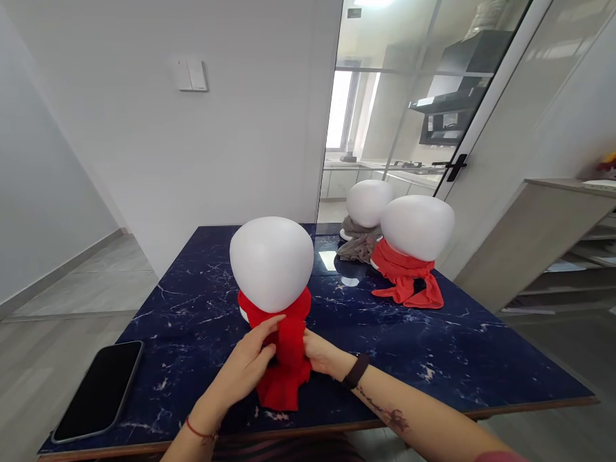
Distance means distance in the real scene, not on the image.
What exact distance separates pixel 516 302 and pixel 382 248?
60.72 inches

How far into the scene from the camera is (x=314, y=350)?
346 mm

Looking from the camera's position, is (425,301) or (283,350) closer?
(283,350)

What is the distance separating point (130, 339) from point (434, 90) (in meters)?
2.88

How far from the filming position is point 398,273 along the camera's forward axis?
1.980ft

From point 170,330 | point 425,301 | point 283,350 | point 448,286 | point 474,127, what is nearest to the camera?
point 283,350

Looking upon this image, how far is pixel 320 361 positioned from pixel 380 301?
0.855 feet

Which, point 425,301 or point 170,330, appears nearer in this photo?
point 170,330

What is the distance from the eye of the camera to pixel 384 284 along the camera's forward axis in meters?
0.61

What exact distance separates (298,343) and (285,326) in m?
0.04

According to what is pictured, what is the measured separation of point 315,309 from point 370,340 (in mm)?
135

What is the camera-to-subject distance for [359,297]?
0.55 m

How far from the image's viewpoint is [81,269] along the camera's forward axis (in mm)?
1648

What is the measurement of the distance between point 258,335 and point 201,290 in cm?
31.6

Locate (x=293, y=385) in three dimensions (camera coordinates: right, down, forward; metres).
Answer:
(-0.023, 0.315, 0.317)

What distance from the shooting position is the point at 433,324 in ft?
1.61

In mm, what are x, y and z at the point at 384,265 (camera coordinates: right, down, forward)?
(214, 129, 631)

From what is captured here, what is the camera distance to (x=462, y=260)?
1.40 meters

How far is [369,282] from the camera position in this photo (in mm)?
607

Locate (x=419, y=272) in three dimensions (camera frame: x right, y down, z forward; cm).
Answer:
(29.0, 14.6, 59.6)

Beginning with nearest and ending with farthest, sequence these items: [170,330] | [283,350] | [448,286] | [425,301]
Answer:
[283,350]
[170,330]
[425,301]
[448,286]

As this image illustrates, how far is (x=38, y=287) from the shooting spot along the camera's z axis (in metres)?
1.48
